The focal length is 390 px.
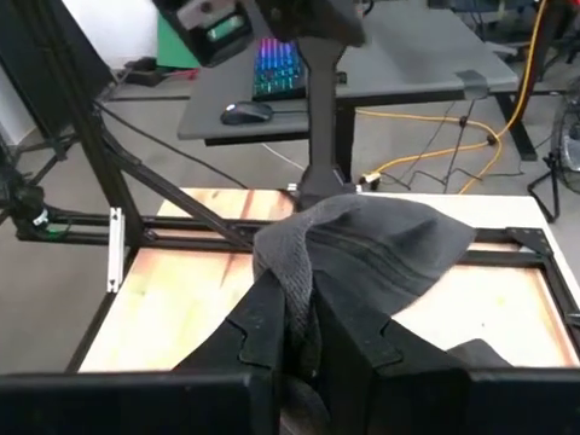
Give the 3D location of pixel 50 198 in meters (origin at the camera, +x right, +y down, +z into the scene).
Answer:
(-1.489, -0.116, 2.320)

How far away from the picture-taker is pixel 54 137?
108.16 inches

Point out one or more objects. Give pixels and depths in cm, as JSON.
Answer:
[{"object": "dark grey cap", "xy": [377, 253], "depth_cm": 14.8}]

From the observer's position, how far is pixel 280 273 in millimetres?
101

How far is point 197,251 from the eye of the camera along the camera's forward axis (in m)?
0.75

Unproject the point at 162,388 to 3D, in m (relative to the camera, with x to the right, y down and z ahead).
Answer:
(-0.011, 0.015, 0.034)

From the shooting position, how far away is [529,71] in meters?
2.25

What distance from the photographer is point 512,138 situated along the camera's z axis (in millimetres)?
2357

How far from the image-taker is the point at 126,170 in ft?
2.07

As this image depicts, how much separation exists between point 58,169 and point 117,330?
236.9 cm

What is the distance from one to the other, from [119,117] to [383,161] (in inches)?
76.78

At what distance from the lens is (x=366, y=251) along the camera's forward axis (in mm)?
147

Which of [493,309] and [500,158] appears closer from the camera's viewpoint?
[493,309]

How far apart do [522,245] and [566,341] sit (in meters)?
0.17

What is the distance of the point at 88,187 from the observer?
2.38 m

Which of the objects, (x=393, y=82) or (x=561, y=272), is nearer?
(x=561, y=272)

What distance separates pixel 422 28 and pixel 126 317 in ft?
3.52

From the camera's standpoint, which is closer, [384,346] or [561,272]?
[384,346]
